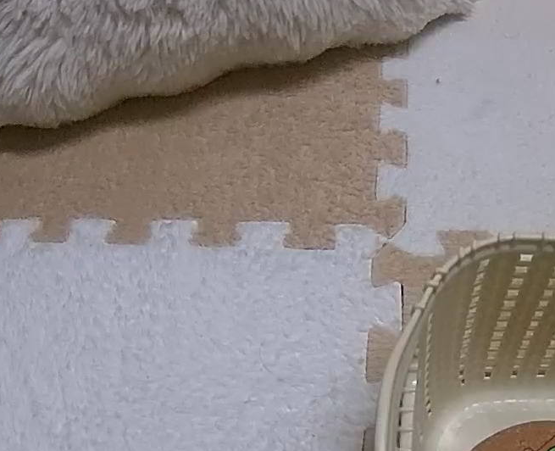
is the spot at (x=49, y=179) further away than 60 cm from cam no
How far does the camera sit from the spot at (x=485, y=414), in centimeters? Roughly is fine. 23 cm
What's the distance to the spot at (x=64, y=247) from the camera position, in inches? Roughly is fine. 12 in
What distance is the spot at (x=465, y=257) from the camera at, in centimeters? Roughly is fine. 18 cm
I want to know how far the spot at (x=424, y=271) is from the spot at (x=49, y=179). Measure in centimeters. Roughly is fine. 21 cm
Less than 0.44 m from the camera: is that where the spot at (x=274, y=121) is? yes
